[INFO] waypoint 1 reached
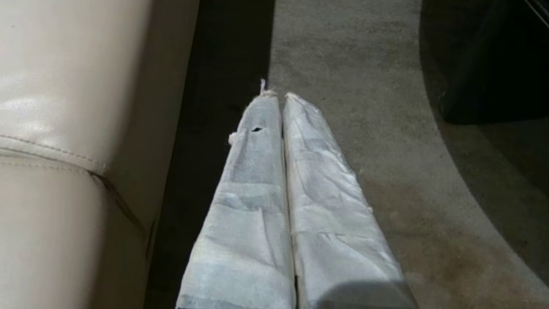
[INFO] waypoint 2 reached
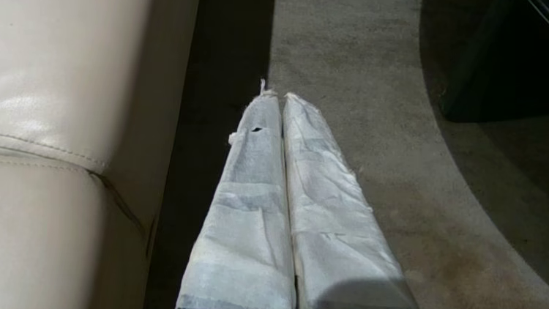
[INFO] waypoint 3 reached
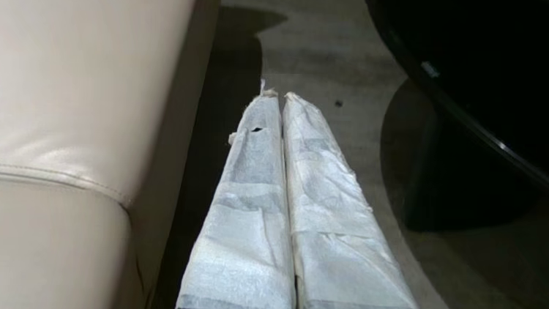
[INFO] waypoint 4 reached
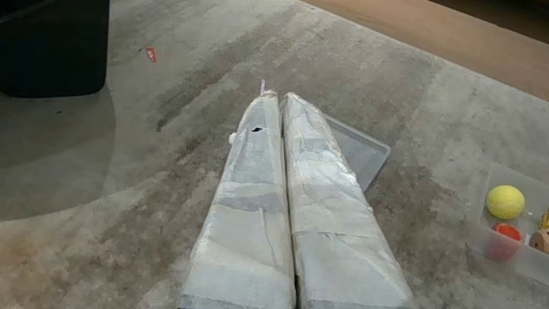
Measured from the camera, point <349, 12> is 150.1 cm away.
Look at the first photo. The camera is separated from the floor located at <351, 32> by 88.3 cm.
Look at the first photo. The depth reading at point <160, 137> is 46.3 cm.
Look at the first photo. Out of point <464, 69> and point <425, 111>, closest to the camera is point <464, 69>.
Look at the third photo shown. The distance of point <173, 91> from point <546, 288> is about 76.9 cm.
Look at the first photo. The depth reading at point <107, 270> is 31.5 cm.
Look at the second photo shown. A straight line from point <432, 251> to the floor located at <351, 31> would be 41.0 cm long.
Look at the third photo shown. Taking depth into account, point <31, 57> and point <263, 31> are 90.6 cm apart.
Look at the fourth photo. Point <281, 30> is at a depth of 137.9 cm.
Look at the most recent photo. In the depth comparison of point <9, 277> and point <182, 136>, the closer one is point <9, 277>.
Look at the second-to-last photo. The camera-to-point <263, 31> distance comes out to 132.8 cm.
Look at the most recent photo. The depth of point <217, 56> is 125.0 cm.
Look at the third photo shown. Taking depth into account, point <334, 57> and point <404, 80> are 19.1 cm apart.
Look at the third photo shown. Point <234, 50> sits 124.9 cm from the camera.
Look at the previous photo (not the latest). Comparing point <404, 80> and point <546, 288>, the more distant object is point <404, 80>.
